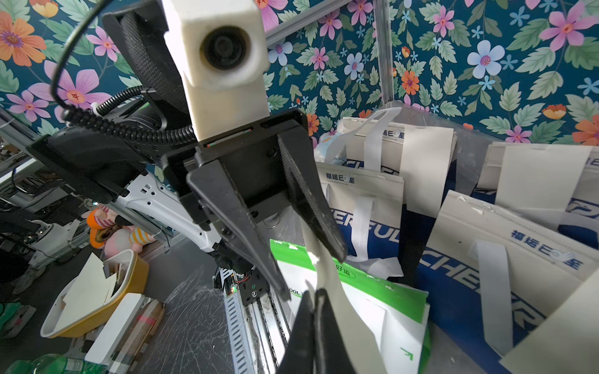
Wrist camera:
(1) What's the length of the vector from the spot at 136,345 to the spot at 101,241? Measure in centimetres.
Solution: Around 46.5 cm
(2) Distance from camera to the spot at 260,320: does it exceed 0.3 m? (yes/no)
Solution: Yes
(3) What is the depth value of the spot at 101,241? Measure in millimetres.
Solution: Around 775 mm
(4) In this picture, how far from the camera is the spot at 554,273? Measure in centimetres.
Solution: Around 19.9 cm
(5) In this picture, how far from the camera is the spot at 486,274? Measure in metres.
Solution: Around 0.231 m
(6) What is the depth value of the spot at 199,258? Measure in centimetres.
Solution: Around 66.2 cm
